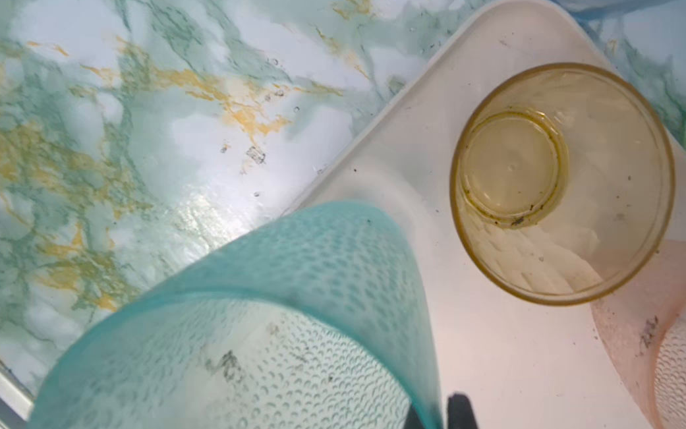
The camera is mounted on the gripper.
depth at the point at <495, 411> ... 22.8 cm.
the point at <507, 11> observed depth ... 19.0 cm.
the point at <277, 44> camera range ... 21.6 cm.
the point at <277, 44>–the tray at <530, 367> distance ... 19.7 cm.
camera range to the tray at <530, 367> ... 22.2 cm.
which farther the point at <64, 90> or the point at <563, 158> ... The point at <64, 90>.
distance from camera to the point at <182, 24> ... 22.1 cm.
